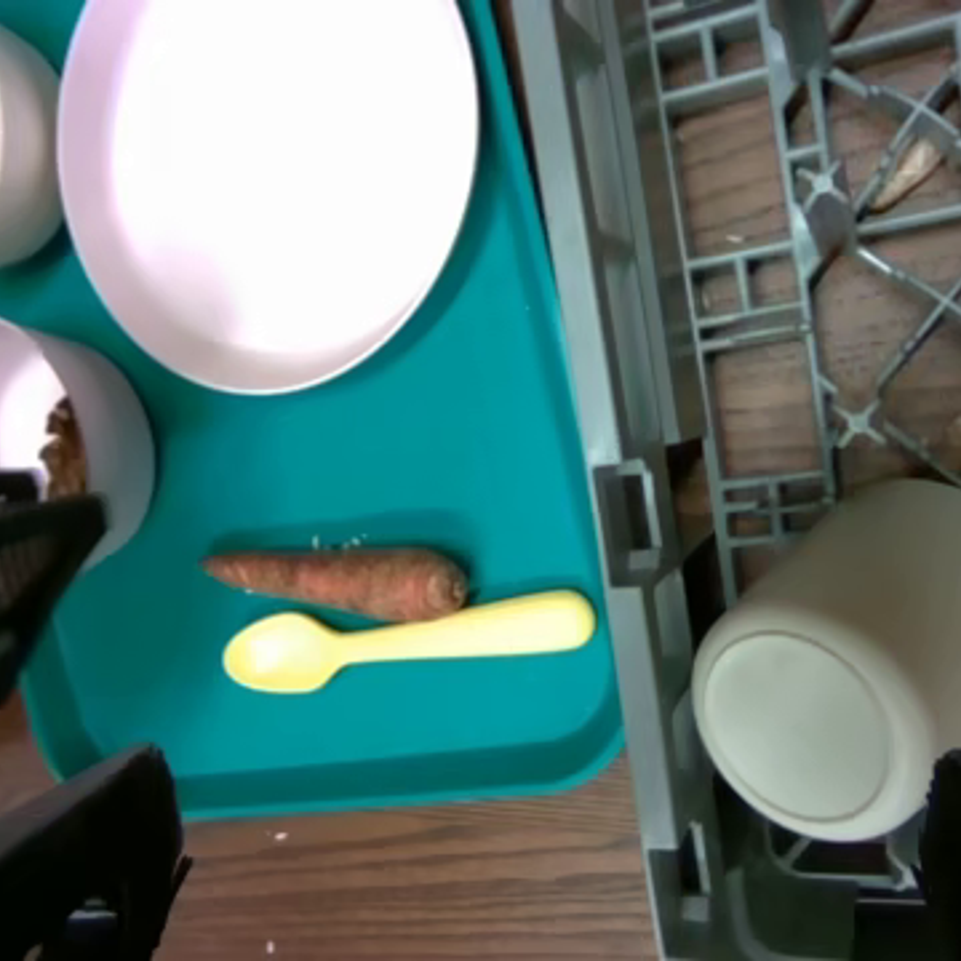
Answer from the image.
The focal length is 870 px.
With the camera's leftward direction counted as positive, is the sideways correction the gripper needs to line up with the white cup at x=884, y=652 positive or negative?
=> Negative.
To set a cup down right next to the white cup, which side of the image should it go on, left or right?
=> Right.
